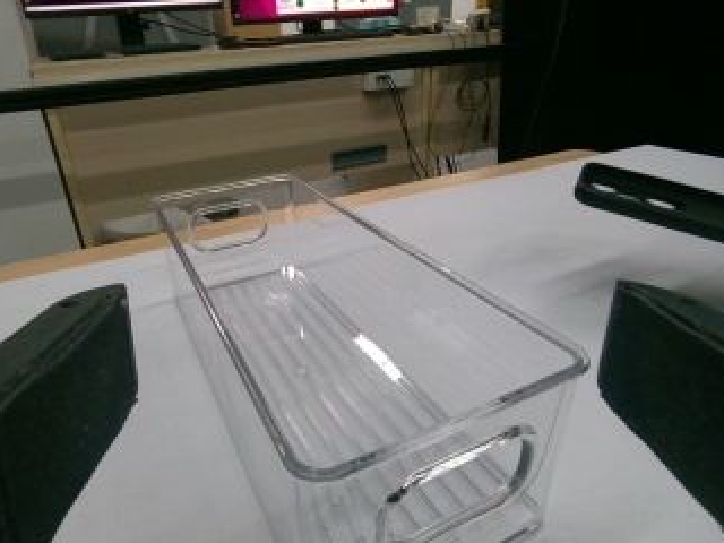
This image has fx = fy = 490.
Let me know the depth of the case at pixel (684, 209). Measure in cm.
About 30.4 cm.

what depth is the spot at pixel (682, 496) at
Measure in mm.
About 201 mm.

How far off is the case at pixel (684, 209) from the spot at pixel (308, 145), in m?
About 1.387 m.

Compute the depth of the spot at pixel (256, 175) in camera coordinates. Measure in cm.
About 153.9 cm.

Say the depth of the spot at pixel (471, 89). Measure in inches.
About 71.2 in.

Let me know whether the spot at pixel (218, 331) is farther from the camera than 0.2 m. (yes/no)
No.

